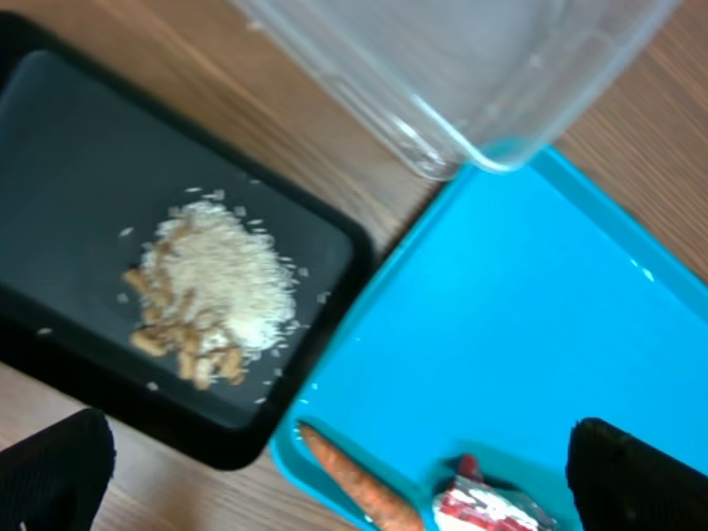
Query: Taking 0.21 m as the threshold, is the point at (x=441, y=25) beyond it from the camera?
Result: yes
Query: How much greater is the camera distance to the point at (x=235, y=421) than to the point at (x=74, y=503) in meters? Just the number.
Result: 0.266
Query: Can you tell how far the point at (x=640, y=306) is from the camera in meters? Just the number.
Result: 0.381
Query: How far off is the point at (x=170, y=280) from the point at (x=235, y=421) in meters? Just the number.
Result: 0.115
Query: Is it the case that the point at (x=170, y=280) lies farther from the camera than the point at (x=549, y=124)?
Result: yes
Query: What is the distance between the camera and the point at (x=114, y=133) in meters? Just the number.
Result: 0.309
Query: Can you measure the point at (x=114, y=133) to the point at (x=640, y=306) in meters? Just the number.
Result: 0.408
